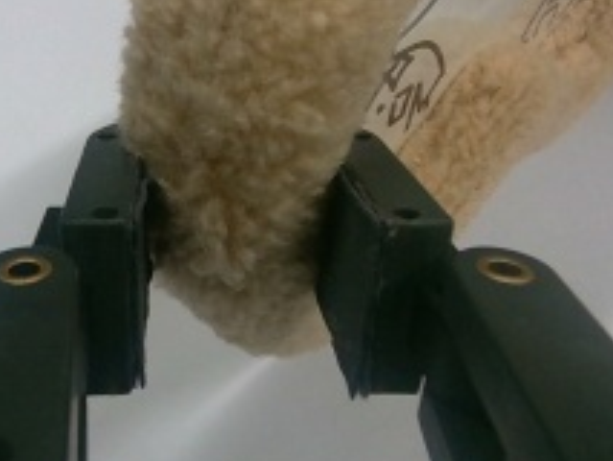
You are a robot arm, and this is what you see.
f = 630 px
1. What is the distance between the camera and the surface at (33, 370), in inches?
2.3 in
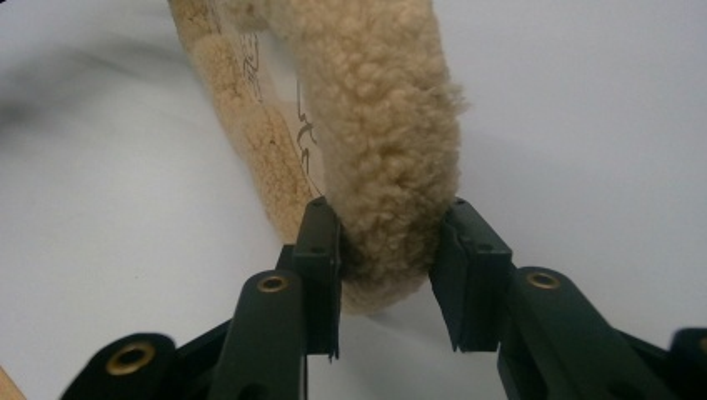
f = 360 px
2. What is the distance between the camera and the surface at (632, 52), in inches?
9.1 in
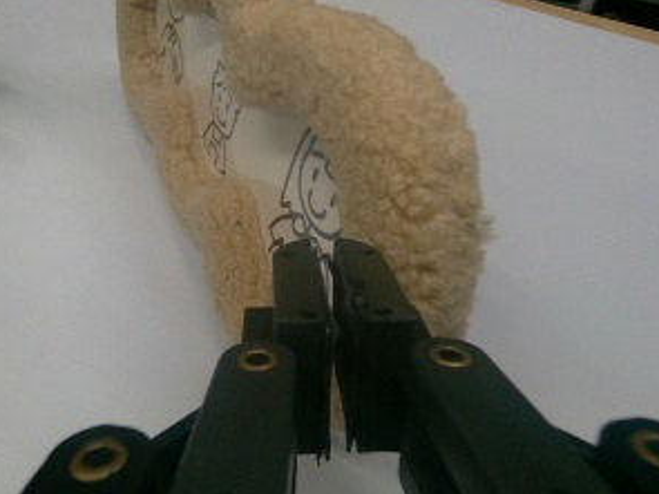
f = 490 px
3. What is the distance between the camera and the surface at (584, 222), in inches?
10.9 in
